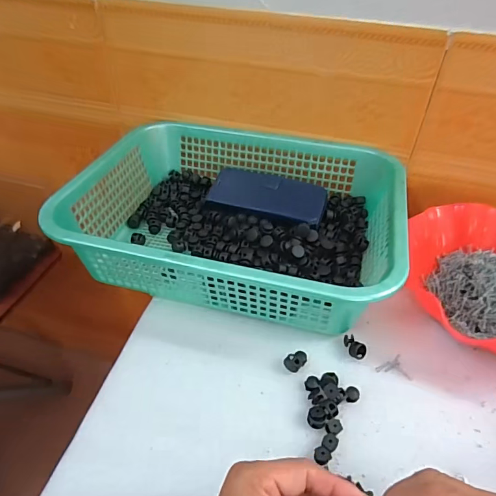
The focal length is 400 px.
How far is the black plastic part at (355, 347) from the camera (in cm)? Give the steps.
Endpoints: (343, 338), (365, 355)
Actual size ≈ 2.9 cm
Size in the image = √((365 - 343)² + (355 - 338)²) = 28 px
Depth = focal length × actual size / size in the image = 400 × 2.9 / 28 = 41.4 cm
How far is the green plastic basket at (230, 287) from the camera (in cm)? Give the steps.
Endpoints: (41, 206), (407, 278)
Actual size ≈ 47.1 cm
Size in the image = √((407 - 41)² + (278 - 206)²) = 373 px
Depth = focal length × actual size / size in the image = 400 × 47.1 / 373 = 50.5 cm
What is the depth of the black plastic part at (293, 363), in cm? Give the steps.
Endpoints: (286, 369), (305, 352)
Actual size ≈ 2.5 cm
Size in the image = √((305 - 286)² + (369 - 352)²) = 25 px
Depth = focal length × actual size / size in the image = 400 × 2.5 / 25 = 40.0 cm
